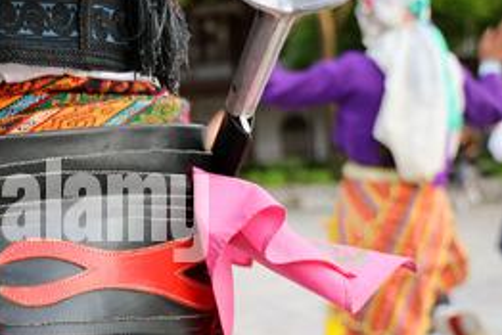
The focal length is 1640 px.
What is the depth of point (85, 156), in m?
1.649
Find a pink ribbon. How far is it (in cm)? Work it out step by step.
Position in the image: (276, 249)
Opposite edges: (196, 221), (376, 290)
Apparent span = √((376 − 196)² + (290 − 221)²) = 193 px
Real span ≈ 19.7 cm
Depth = focal length × real span ÷ apparent span = 1640 × 19.7 ÷ 193 = 167.4 cm
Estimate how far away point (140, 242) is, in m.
1.656
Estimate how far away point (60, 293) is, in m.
1.612
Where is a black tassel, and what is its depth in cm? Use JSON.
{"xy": [154, 14], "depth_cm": 174.7}
